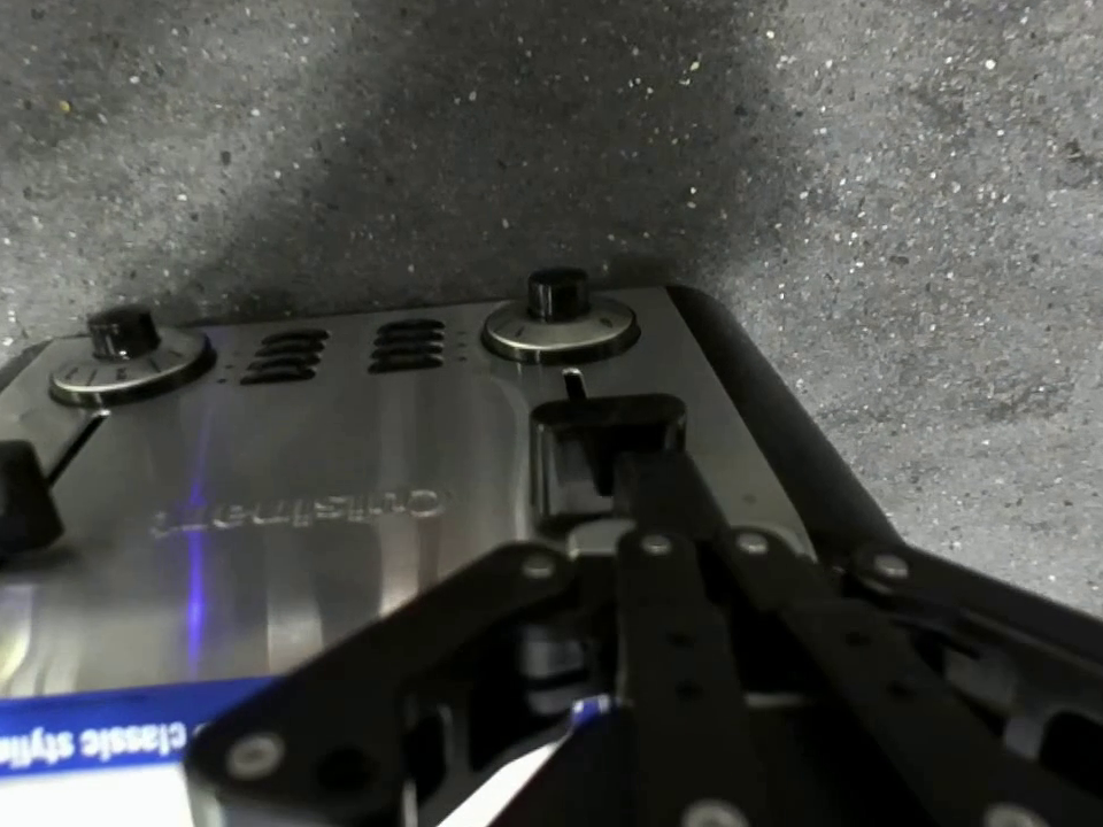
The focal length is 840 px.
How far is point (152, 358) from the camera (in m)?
0.26
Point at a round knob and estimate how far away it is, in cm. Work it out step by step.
Location: (121, 329)
Edge pixels: (92, 341), (154, 325)
Size in the image = √((154 − 92)² + (341 − 325)²) = 64 px
Physical size ≈ 1.9 cm
Depth = focal length × physical size ÷ size in the image = 840 × 1.9 ÷ 64 = 24.9 cm
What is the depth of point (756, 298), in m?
0.32
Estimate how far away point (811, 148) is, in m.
0.29
